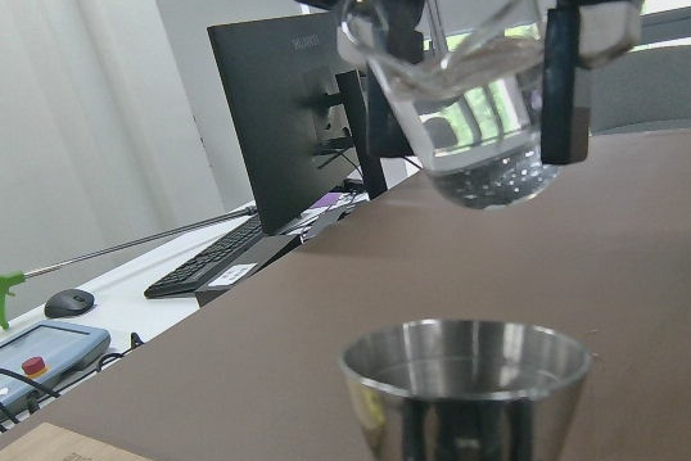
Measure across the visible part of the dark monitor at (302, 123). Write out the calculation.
True size ≈ 31.0 cm
Edge pixels: (273, 20), (322, 194)
Apparent size = √((322 - 273)² + (194 - 20)²) = 181 px
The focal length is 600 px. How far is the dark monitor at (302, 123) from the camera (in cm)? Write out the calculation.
Depth = focal length · true size / apparent size = 600 · 31.0 / 181 = 102.8 cm
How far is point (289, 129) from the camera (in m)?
1.01
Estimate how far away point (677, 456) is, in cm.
38.6
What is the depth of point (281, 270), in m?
0.87
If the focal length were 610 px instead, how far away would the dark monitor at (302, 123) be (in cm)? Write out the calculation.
Depth = focal length · true size / apparent size = 610 · 31.0 / 181 = 104.5 cm
